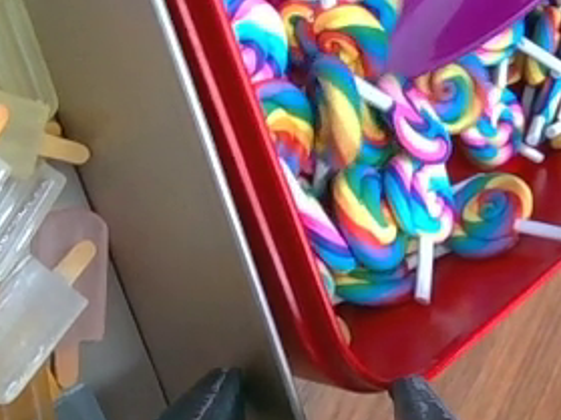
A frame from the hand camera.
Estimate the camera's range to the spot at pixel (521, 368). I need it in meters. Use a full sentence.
The camera is separated from the spot at pixel (521, 368) by 0.265 m.
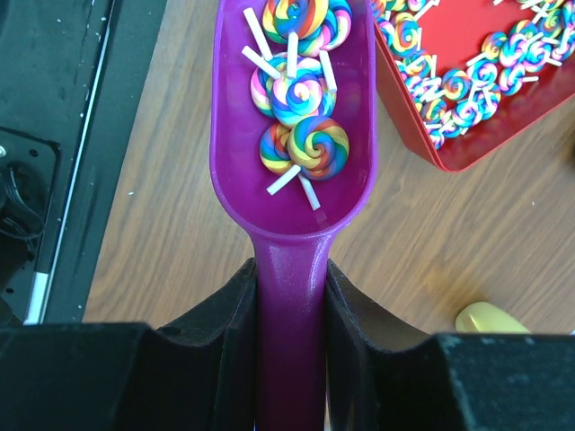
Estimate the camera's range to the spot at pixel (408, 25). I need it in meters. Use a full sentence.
The camera is separated from the spot at pixel (408, 25) by 0.275 m.
